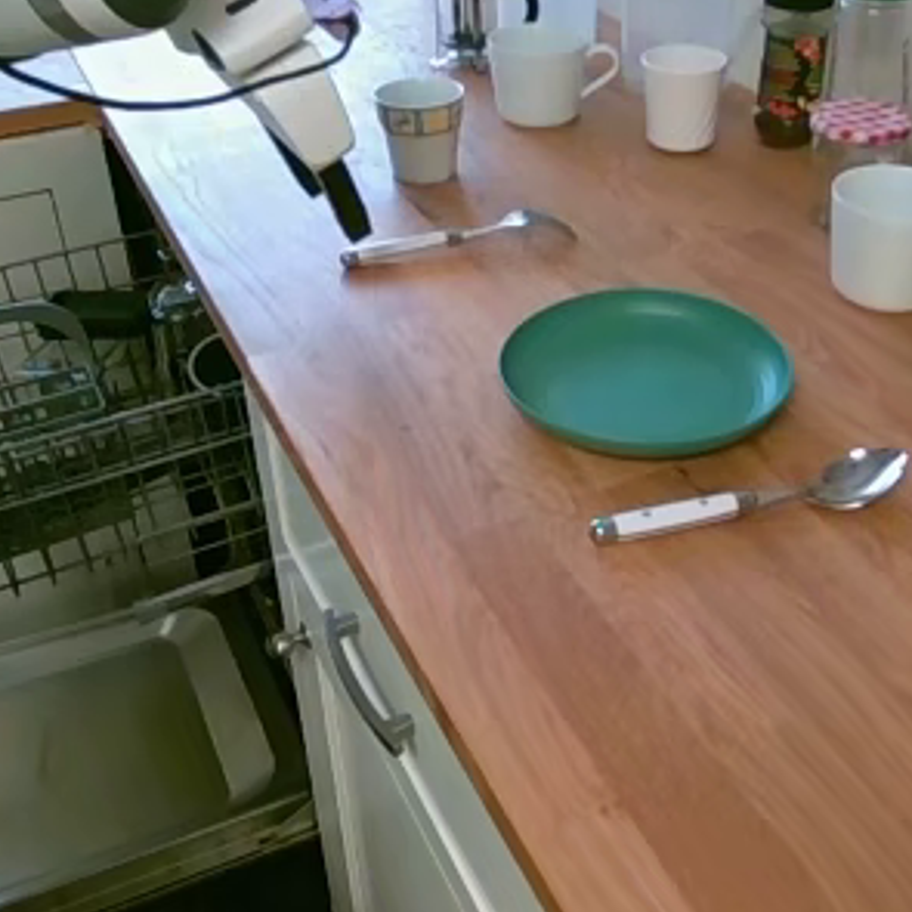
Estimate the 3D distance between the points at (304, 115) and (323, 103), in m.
0.014
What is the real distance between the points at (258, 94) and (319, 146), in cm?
5.2
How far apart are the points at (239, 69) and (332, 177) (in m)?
0.120
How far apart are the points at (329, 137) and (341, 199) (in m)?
0.086
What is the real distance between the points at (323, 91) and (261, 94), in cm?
3.9
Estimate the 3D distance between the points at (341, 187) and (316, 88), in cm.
10.3
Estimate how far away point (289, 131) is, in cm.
76.7
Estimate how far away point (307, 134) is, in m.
0.774
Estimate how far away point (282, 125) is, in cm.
76.3
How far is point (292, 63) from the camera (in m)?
0.756
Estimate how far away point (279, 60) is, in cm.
75.7
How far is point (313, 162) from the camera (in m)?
0.785
